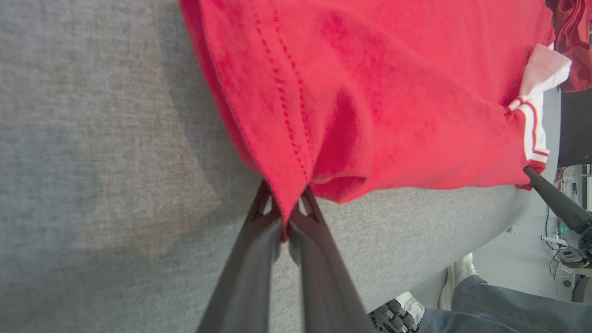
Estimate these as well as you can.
### Estimate depth: point (552, 286). No need to be exact. Tell me briefly.
The depth is 2.04 m.

### Estimate depth: point (458, 146). No need to be exact. Tell me briefly.
The depth is 0.18 m.

### Estimate depth: point (19, 92). No need to be exact. Tell me briefly.
The depth is 0.06 m.

### Estimate depth: point (73, 177). No need to be exact. Tell me briefly.
The depth is 0.07 m.

### Estimate depth: point (465, 222). No need to be exact. Tell me briefly.
The depth is 0.26 m.

### Estimate depth: point (248, 92). No need to be exact. Tell me briefly.
The depth is 0.08 m.

